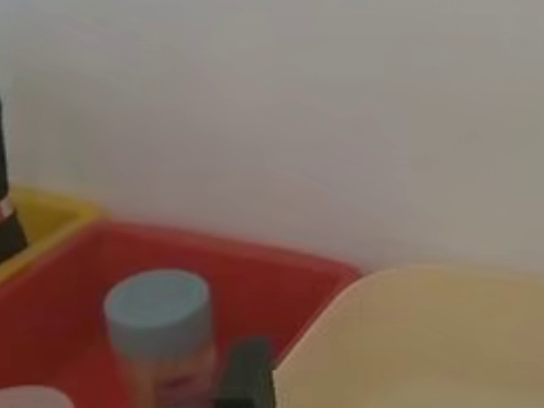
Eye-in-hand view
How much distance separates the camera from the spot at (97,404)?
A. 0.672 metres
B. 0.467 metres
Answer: B
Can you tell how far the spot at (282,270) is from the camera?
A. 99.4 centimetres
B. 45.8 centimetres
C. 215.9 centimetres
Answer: B
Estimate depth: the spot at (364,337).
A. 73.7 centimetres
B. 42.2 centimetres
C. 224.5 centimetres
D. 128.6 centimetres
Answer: B
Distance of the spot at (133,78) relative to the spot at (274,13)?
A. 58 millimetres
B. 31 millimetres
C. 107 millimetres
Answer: C
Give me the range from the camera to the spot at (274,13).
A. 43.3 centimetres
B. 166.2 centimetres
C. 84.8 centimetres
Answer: A
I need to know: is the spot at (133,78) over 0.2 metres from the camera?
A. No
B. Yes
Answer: B
